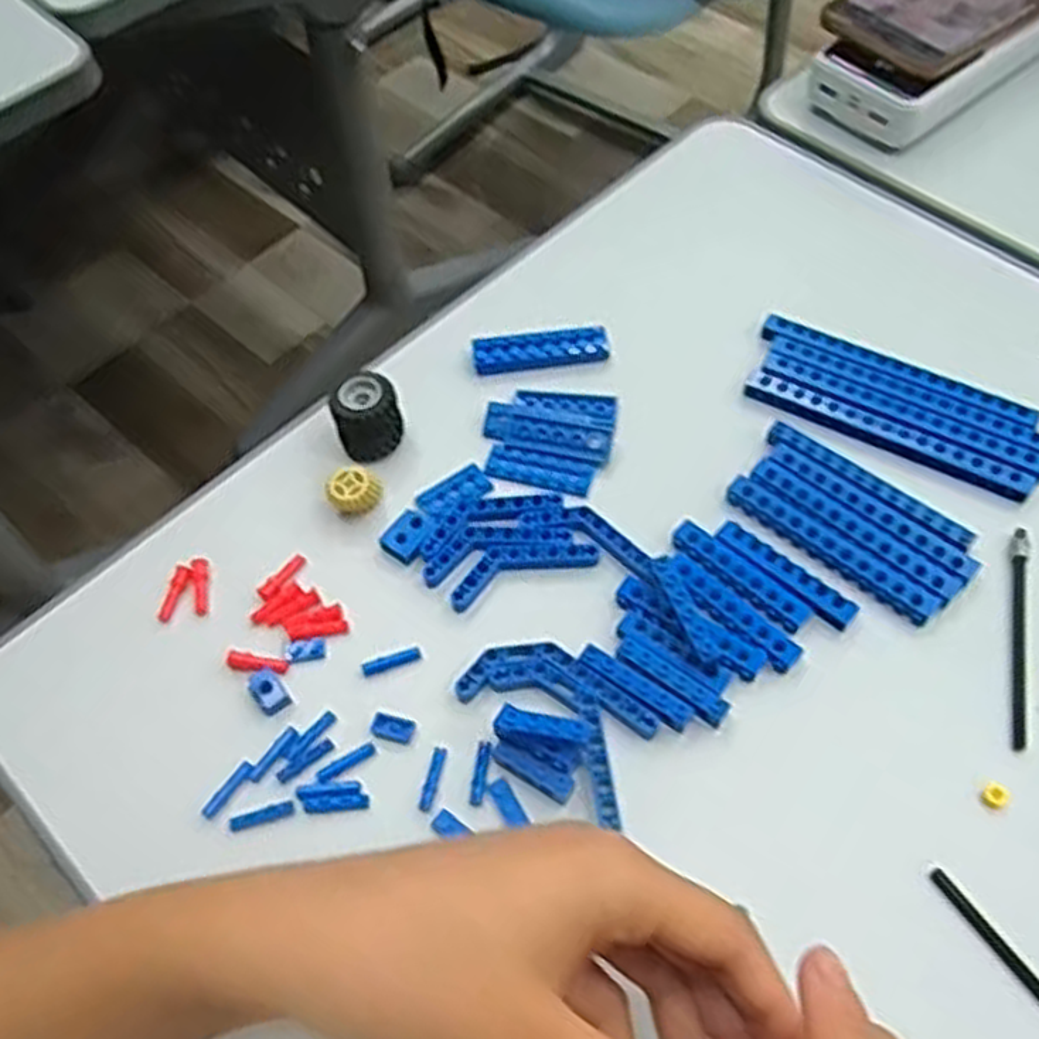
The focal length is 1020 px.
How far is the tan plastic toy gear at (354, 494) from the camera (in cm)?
43.7
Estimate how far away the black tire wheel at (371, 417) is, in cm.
45.2
